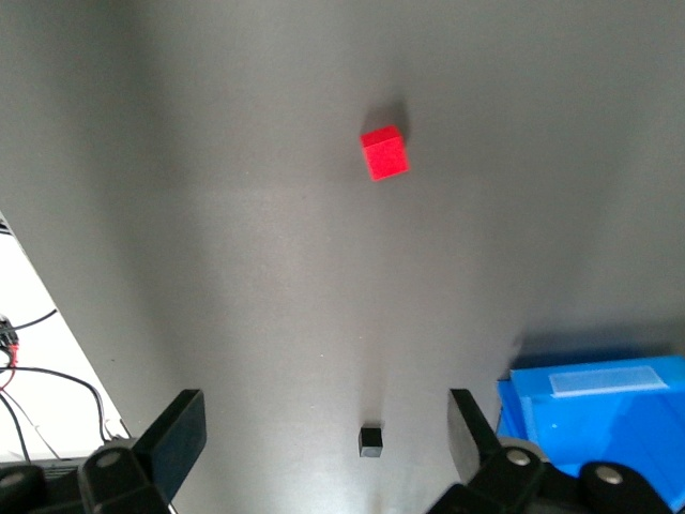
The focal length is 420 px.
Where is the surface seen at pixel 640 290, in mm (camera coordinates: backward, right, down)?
(-549, 395, 43)

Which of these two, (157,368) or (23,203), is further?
(157,368)

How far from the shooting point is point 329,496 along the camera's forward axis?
819 millimetres

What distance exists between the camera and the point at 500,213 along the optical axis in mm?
463

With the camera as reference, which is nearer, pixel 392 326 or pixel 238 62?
pixel 238 62

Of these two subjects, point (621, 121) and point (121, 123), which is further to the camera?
point (621, 121)

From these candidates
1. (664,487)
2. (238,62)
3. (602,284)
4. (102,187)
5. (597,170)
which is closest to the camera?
(238,62)

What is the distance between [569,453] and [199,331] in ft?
2.288

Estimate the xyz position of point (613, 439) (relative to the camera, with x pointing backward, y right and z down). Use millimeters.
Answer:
(-713, 467, 314)

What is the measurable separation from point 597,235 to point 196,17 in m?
0.480

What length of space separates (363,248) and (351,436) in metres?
0.384

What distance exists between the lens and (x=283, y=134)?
0.393m

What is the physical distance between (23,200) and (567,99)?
54.4 centimetres

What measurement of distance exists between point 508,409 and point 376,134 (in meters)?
0.444

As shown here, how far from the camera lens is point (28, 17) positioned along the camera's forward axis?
0.324m

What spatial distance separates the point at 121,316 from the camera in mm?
508

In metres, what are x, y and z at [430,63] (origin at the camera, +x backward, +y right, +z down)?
(-0.367, 0.076, -0.174)

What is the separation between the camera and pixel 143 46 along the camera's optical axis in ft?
1.119

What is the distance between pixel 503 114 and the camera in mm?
398

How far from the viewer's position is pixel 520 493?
0.296 feet

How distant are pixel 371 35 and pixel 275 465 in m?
0.697

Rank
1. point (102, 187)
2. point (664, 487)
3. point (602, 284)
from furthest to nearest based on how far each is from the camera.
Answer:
point (664, 487)
point (602, 284)
point (102, 187)

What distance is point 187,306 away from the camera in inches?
19.99
